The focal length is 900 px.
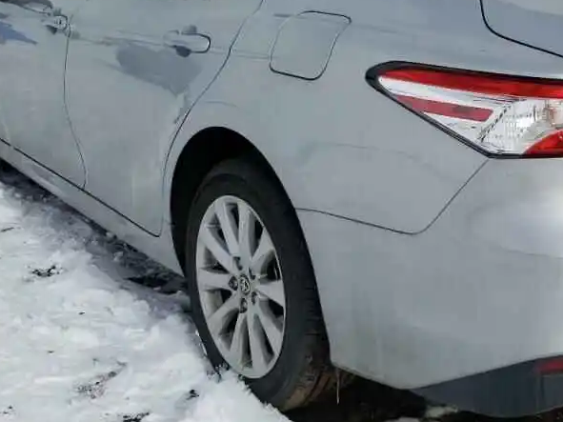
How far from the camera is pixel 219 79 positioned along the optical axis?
2.66 metres

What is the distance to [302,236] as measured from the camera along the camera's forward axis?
243cm

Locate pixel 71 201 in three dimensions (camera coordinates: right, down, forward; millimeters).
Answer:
(-847, -45, 3833)

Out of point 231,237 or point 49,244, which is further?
point 49,244

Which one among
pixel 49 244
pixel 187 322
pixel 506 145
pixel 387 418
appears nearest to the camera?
pixel 506 145

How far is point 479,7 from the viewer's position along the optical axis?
78.4 inches

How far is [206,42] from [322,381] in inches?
41.7

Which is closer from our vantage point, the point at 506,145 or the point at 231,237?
the point at 506,145

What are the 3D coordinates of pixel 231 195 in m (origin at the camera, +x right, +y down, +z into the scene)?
(-0.14, -0.05, 2.68)

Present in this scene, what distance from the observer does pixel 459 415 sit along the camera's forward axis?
272cm

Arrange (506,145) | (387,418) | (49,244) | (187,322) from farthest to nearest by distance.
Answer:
(49,244)
(187,322)
(387,418)
(506,145)

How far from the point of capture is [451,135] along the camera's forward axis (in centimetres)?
195

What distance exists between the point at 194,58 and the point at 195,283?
2.37 ft

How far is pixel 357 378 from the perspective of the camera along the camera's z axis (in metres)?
2.85

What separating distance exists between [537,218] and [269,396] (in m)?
1.12

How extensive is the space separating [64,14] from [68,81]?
0.28 m

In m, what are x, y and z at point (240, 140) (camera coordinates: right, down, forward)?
(-0.12, -0.21, 2.65)

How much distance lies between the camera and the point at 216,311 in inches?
114

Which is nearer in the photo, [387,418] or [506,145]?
[506,145]

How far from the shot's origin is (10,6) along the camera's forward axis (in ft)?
13.9

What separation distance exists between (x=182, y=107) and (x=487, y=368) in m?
1.32

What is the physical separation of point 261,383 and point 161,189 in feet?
2.47

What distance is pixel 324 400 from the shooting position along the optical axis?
9.00ft
